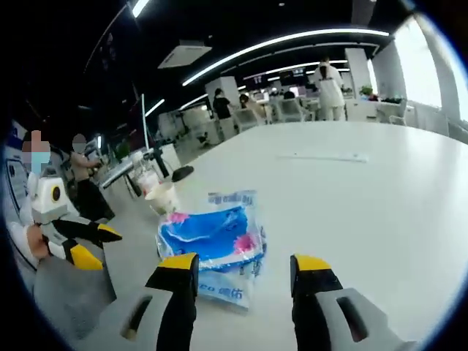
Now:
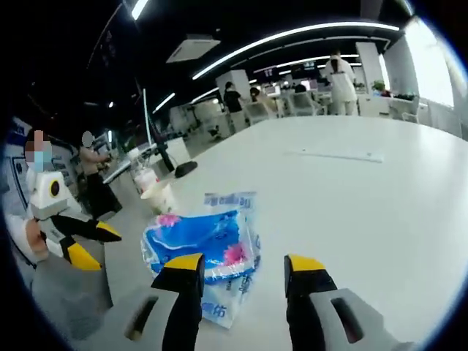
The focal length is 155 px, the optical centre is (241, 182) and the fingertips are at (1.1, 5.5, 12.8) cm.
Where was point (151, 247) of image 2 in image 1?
[166, 241]
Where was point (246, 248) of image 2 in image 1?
[254, 237]
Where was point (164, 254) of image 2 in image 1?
[178, 248]
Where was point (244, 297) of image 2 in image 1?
[257, 280]
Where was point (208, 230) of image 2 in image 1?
[216, 224]
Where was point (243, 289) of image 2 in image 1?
[255, 272]
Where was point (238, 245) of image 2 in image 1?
[246, 235]
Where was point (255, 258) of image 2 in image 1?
[262, 245]
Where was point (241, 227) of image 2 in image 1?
[249, 218]
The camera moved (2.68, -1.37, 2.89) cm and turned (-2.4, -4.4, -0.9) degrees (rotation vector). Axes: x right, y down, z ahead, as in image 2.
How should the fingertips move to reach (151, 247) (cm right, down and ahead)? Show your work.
In image 1: (166, 241)
Lens distortion: too large to triangulate
Estimated depth: about 16.2 cm
Right of the camera: about -11.6 cm
Down from the camera: about 8.4 cm
From the fingertips = (right, down, depth) - fingertips = (-11.6, 8.4, 16.2) - (1.1, 5.5, 12.8) = (-12.7, 2.9, 3.4) cm
Would closing now pinch that exact spot? no
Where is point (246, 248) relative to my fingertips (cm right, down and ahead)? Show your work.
In image 1: (254, 237)
Lens distortion: small
With the camera's turn undone = (254, 237) rotated by (2.4, 4.4, 0.9) degrees = (265, 231)
Shift in x = 265 - 246 = 19 px
Pixels from centre = 265 - 241 = 24 px
Depth = (focal length * move right - pixels from centre * move ahead) / shift = (155 * 2.68 - 24 * 2.89) / 19 = (415.4 - 69.36) / 19 = 346.04 / 19 = 18.2 cm
Right of the camera: about 0.7 cm
Down from the camera: about 8.4 cm
From the fingertips = (right, down, depth) - fingertips = (0.7, 8.4, 18.2) - (1.1, 5.5, 12.8) = (-0.4, 2.9, 5.4) cm
Would closing now pinch that exact spot? no
